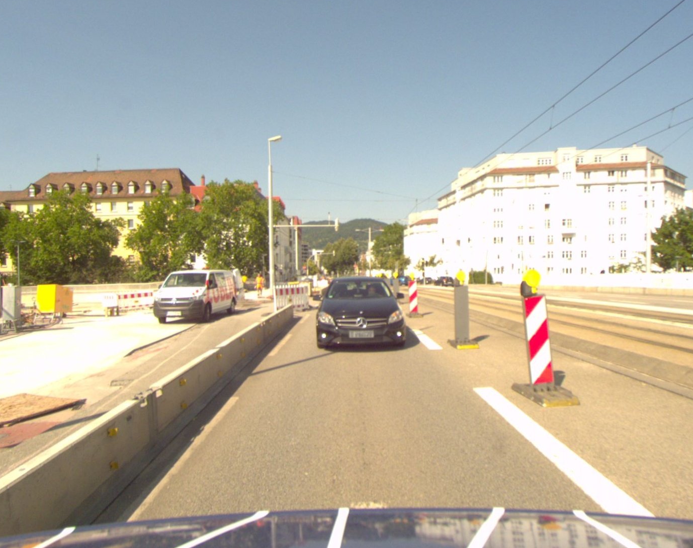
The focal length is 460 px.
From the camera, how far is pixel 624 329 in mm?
10535

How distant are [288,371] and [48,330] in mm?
12313

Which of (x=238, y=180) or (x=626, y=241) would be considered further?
(x=626, y=241)

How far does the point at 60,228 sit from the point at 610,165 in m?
90.0

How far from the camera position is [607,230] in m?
79.6

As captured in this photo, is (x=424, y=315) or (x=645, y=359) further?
(x=424, y=315)

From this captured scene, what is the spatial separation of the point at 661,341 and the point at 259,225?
5946 centimetres

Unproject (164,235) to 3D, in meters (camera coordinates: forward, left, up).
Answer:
(71.65, 28.58, 5.92)

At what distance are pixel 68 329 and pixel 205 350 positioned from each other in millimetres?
9007

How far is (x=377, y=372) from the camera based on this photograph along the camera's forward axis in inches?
296

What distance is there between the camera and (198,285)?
62.8 ft

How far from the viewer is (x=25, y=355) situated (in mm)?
10420

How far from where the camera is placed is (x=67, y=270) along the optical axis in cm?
6760

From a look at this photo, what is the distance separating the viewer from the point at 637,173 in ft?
258

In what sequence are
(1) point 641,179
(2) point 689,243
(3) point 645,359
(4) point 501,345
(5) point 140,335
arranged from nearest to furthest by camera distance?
(3) point 645,359
(4) point 501,345
(5) point 140,335
(2) point 689,243
(1) point 641,179

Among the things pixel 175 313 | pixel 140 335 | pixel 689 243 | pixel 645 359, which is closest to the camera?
pixel 645 359

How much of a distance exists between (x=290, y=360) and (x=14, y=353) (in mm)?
7107

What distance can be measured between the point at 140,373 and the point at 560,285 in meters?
42.7

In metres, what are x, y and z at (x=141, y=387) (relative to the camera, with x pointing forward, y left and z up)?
(6.97, 3.15, -1.74)

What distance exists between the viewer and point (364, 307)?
9.15 metres

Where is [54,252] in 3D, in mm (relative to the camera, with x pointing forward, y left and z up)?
(68378, 43807, 3189)

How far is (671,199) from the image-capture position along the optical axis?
262 feet

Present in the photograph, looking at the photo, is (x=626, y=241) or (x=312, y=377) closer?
(x=312, y=377)
